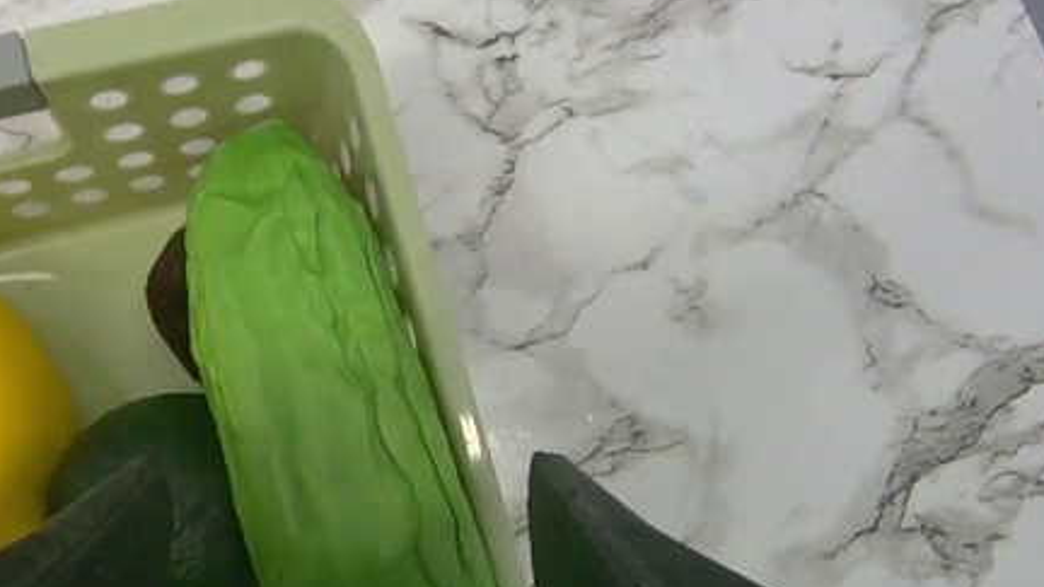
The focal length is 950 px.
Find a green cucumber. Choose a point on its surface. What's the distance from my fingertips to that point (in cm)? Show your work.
Where the fingertips would meet: at (346, 478), depth ≈ 14.9 cm
Green cucumber: at (349, 493), depth ≈ 16.6 cm
Forward = object depth − fingertip depth = 16.6 − 14.9 = 1.7 cm
Right of the fingertips ≈ 0.0 cm
Down from the fingertips ≈ 0.5 cm
Distance = √(forward² + right² + down²) = √(1.7² + 0.0² + 0.5²) = 1.8 cm
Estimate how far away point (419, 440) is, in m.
0.17
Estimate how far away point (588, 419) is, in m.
0.27
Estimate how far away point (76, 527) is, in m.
0.11
